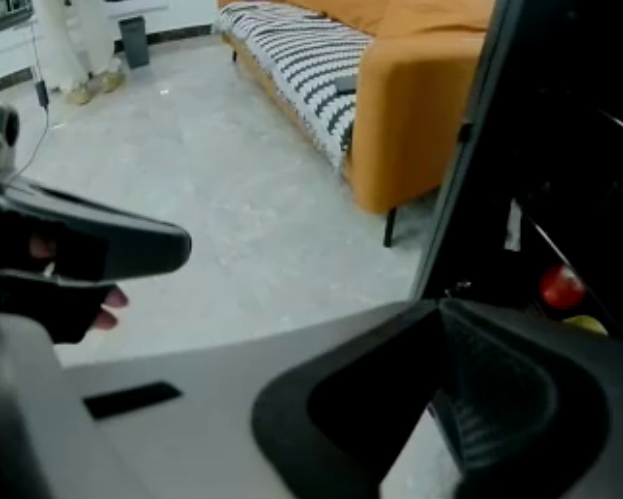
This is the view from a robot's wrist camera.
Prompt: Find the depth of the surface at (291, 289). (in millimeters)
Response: 755 millimeters

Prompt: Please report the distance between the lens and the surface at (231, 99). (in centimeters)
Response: 136.2 centimeters

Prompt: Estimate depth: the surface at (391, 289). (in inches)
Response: 28.5 inches

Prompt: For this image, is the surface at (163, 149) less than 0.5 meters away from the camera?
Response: no

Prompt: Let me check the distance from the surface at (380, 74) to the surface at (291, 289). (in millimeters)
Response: 530 millimeters

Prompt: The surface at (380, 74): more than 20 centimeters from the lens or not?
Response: yes

